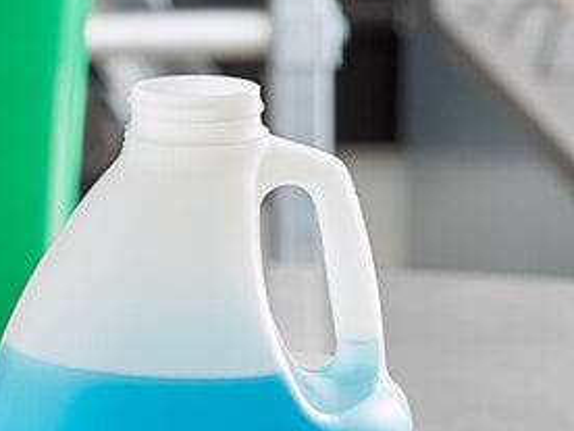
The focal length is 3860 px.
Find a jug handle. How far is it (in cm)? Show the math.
Pixel: (335, 246)
Edge pixels: (290, 140), (381, 373)
Size in the image = √((381 - 290)² + (373 - 140)²) = 250 px
Actual size ≈ 7.1 cm
Depth = focal length × actual size / size in the image = 3860 × 7.1 / 250 = 109.6 cm
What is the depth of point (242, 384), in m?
1.066
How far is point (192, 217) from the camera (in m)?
1.065
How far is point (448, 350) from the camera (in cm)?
187.3
